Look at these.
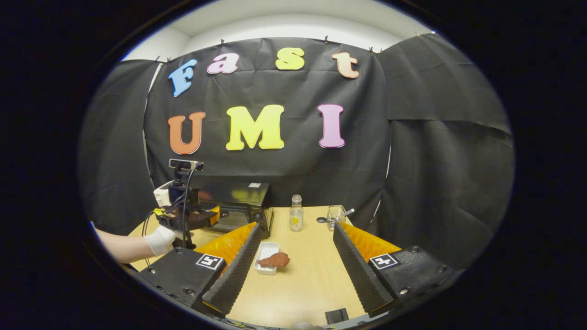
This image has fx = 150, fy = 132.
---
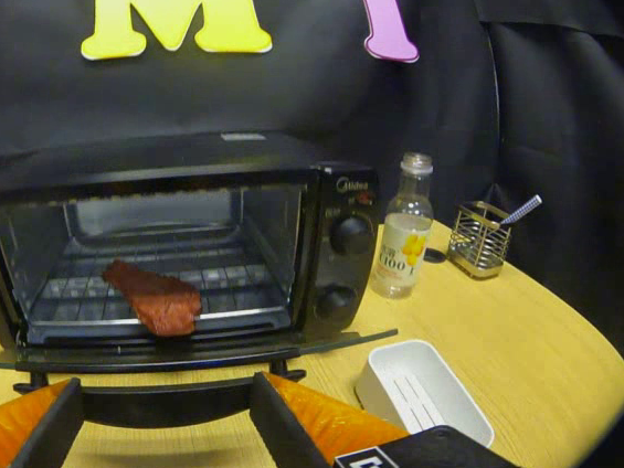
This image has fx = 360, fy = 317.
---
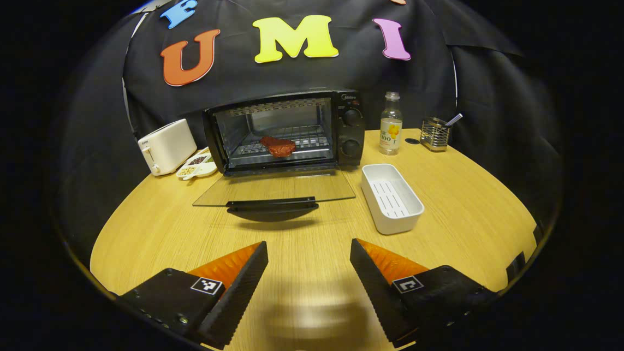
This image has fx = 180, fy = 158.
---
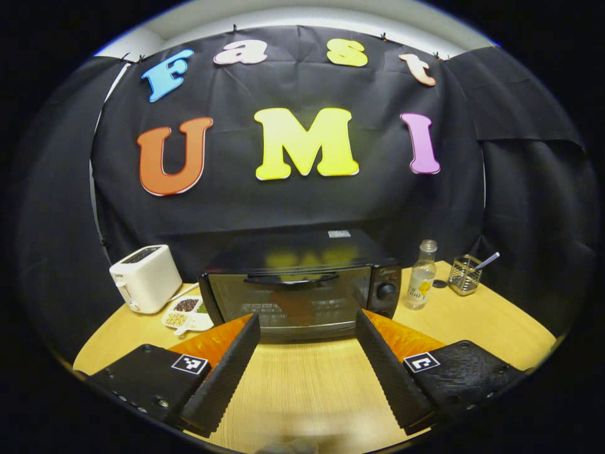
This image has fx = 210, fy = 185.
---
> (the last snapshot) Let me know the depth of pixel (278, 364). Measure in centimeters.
27.2
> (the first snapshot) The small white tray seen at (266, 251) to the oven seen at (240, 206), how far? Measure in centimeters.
21.0
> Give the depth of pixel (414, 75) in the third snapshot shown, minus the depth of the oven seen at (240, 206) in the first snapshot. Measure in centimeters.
8.2
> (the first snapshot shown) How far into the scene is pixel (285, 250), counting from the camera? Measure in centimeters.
47.3
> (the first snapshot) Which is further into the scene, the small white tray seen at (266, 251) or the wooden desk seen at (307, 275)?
small white tray
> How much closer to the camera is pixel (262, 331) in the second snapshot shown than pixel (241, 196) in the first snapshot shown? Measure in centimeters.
25.1
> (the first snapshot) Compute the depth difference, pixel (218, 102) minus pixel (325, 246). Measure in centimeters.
26.0
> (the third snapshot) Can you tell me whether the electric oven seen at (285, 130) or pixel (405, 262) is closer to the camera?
pixel (405, 262)
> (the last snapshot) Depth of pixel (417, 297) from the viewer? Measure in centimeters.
36.6
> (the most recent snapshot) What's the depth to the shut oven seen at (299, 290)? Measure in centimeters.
28.8
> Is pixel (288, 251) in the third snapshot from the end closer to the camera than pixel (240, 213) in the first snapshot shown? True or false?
true
